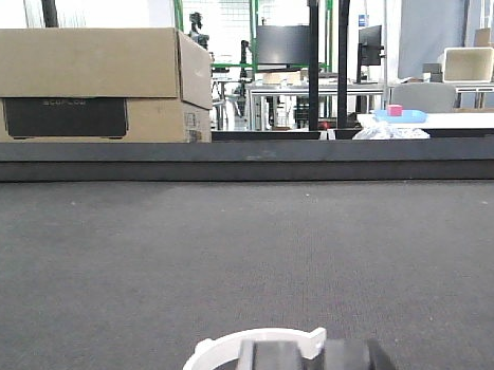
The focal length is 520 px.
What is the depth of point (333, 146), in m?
1.019
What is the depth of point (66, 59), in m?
0.993
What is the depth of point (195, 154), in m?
1.017
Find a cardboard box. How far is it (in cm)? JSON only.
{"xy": [132, 85], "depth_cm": 100.5}
